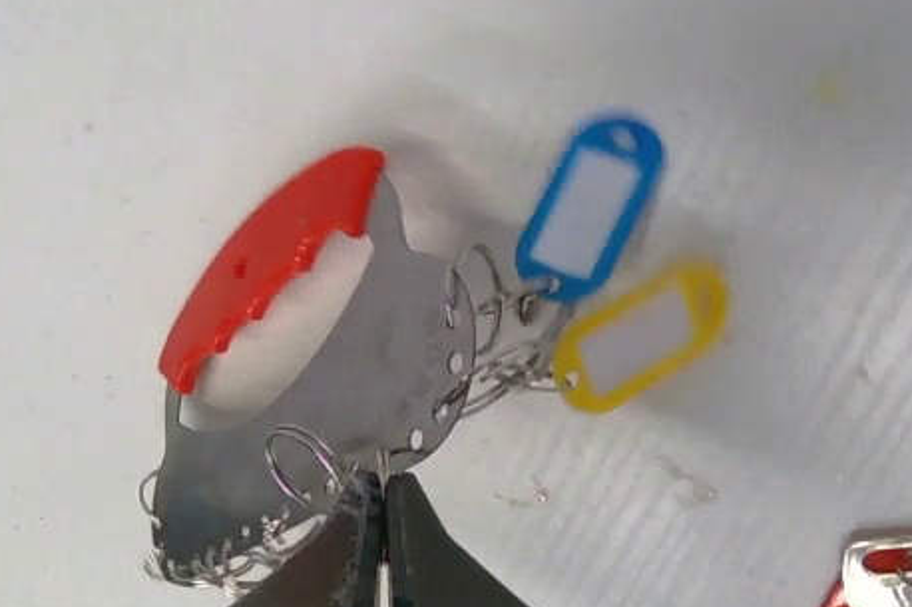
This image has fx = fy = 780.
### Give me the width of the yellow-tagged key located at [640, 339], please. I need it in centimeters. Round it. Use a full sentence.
The real-world width of the yellow-tagged key located at [640, 339] is close to 2 cm.

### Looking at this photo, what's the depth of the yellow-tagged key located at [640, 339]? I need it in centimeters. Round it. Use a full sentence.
The distance from the camera to the yellow-tagged key located at [640, 339] is 19 cm.

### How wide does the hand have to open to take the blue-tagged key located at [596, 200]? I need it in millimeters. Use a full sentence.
The true width of the blue-tagged key located at [596, 200] is 23 mm.

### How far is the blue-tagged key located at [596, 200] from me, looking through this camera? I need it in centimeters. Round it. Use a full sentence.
The range from the camera to the blue-tagged key located at [596, 200] is 19 cm.

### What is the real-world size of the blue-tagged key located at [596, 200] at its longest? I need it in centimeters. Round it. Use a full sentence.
From one end to the other, the blue-tagged key located at [596, 200] is roughly 5 cm.

